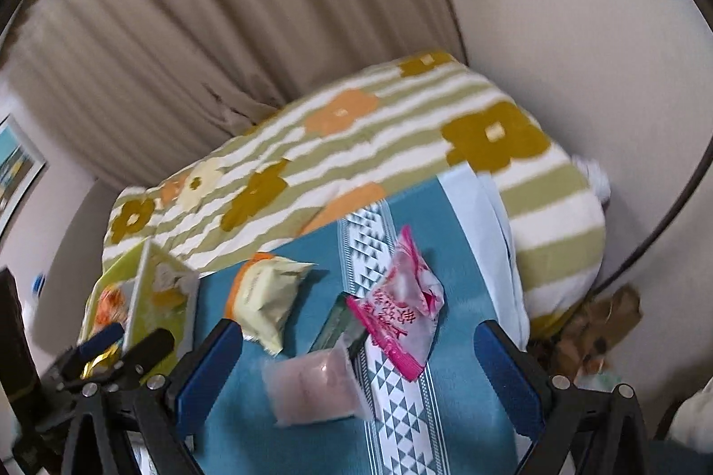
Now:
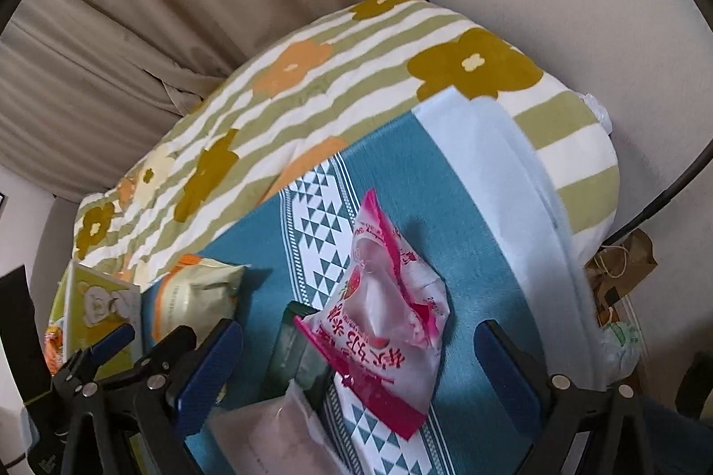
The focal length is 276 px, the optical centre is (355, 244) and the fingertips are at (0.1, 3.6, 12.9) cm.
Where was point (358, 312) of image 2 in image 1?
[392, 291]
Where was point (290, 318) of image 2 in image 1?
[341, 301]
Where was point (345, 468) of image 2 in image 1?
[365, 401]
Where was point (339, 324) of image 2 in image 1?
[379, 297]
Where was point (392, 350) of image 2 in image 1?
[409, 310]
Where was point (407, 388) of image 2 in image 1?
[414, 340]
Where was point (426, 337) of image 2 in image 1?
[428, 310]
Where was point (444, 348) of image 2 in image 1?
[439, 324]
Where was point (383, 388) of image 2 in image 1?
[398, 346]
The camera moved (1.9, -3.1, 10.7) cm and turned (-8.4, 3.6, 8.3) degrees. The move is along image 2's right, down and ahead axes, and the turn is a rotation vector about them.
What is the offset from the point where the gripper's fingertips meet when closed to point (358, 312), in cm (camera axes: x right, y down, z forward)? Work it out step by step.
In image 1: (392, 291)
Lens distortion: small
With the camera's turn undone = (392, 291) rotated by (8.4, -3.6, -8.3) degrees = (378, 246)
Disparity in y = 246 − 312 = -66 px
Pixels from centre = 246 − 244 = 2 px
Depth = (focal length × move down − pixels from centre × move ahead) / disparity = (276 × (-3.1) − 2 × 10.7) / (-66) = (-855.6 − 21.4) / (-66) = -877 / (-66) = 13.3 cm
Right of the camera = (x − centre x) × depth / focal length = (358 − 355) × 13.3 / 276 = 0.1 cm
Down from the camera = (y − centre y) × depth / focal length = (312 − 244) × 13.3 / 276 = 3.3 cm
Offset = (right, down, depth) − fingertips = (0.1, 3.3, 13.3) − (0.1, 3.6, 12.9) = (0.0, -0.3, 0.4) cm
Would the fingertips close on that exact spot? yes
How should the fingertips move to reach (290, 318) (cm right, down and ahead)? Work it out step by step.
In image 1: (341, 301)
Lens distortion: small
With the camera's turn undone = (341, 301) rotated by (8.4, -3.6, -8.3) degrees = (329, 263)
Disparity in y = 263 − 318 = -55 px
Pixels from centre = 263 − 244 = 19 px
Depth = (focal length × move down − pixels from centre × move ahead) / disparity = (276 × (-3.1) − 19 × 10.7) / (-55) = (-855.6 − 203.3) / (-55) = -1058.9 / (-55) = 19.3 cm
Right of the camera ≈ -4.8 cm
Down from the camera ≈ 5.5 cm
Offset = (right, down, depth) − fingertips = (-4.8, 5.5, 19.3) − (0.1, 3.6, 12.9) = (-4.9, 1.9, 6.4) cm
Would the fingertips close on that exact spot? no
